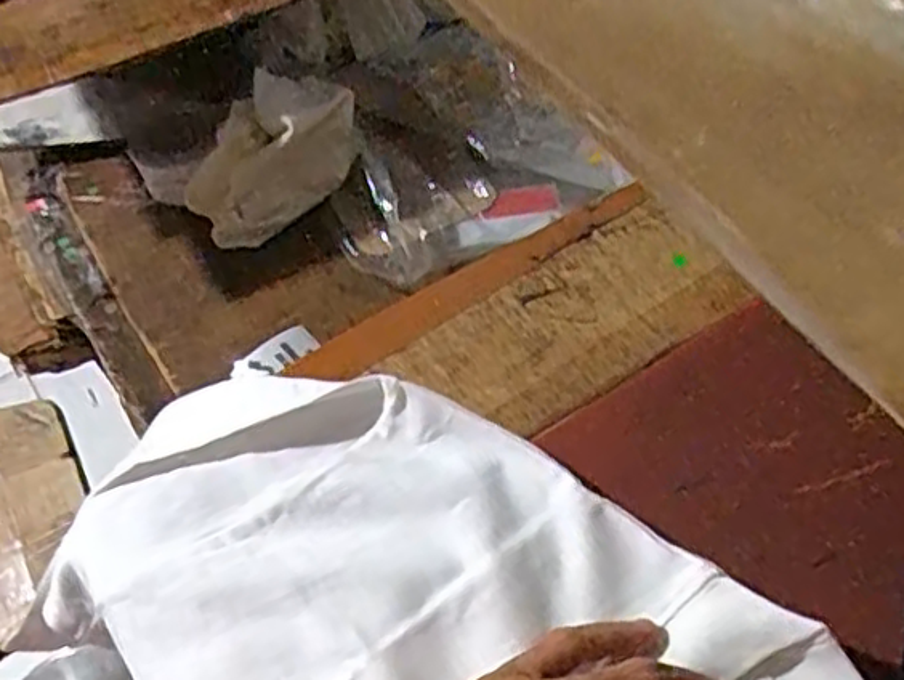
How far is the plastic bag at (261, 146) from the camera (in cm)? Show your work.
Edge pixels: (324, 79), (225, 248)
Real size ≈ 14.6 cm
Apparent size = √((324 - 225)² + (248 - 79)²) = 196 px
Focal length ≈ 900 px
Distance = focal length × real size / apparent size = 900 × 14.6 / 196 = 67.0 cm
